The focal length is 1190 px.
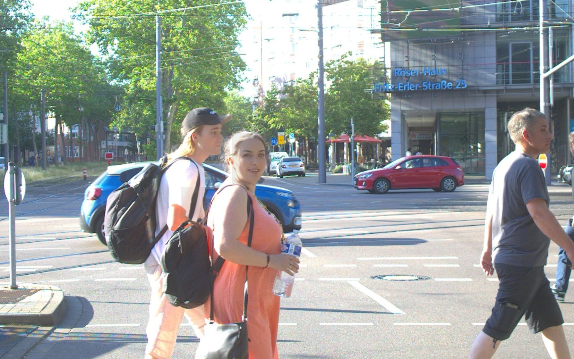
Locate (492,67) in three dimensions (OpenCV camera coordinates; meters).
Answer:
(10.94, -5.93, 63.44)

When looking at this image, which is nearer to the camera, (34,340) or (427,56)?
(34,340)

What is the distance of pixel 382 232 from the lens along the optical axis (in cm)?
2402

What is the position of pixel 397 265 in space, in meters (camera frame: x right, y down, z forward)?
(1.56, 1.20, 16.76)

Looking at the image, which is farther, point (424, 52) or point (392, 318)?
point (424, 52)

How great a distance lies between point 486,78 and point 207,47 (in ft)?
71.7

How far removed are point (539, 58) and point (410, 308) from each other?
5286 centimetres

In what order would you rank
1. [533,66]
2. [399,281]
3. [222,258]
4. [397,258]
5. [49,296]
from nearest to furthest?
1. [222,258]
2. [49,296]
3. [399,281]
4. [397,258]
5. [533,66]

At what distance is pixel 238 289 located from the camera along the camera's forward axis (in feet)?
17.5

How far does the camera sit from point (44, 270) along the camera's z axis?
16.7 metres

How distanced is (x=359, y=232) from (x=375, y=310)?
1227 cm

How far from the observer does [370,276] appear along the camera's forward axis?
1540 centimetres

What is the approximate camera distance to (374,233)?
23749mm

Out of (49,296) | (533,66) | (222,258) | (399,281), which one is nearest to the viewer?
(222,258)

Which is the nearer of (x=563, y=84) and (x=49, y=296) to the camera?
(x=49, y=296)

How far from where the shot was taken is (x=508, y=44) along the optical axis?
63441mm

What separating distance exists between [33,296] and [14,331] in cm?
173

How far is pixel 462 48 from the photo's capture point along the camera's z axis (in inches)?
2524

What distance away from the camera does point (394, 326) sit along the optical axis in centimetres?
1090

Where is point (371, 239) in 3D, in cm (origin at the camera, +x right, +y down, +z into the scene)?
(157, 110, 2201)

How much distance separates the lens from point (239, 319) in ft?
17.3

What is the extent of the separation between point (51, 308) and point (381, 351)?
140 inches

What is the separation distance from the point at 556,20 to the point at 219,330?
56041 mm
